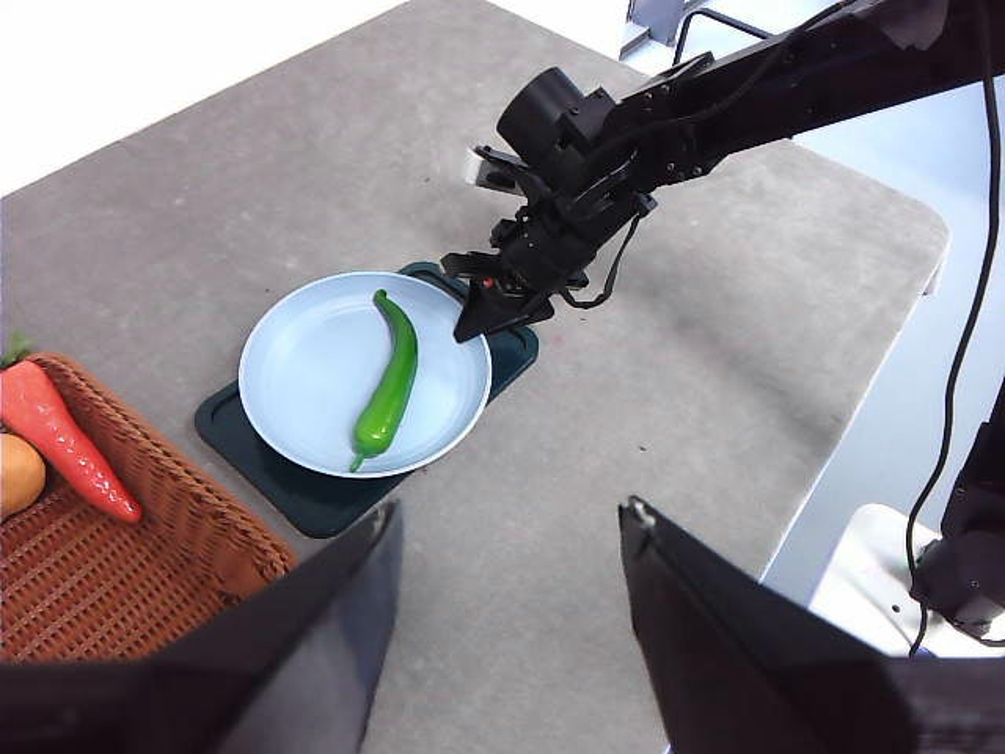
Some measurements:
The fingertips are 377 mm off the table.
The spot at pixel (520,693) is 0 mm above the table.
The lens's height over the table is 499 mm.
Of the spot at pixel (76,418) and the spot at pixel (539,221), the spot at pixel (539,221) is higher.
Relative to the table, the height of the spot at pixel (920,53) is 340 mm.
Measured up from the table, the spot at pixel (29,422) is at 64 mm.
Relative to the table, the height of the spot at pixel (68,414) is 52 mm.
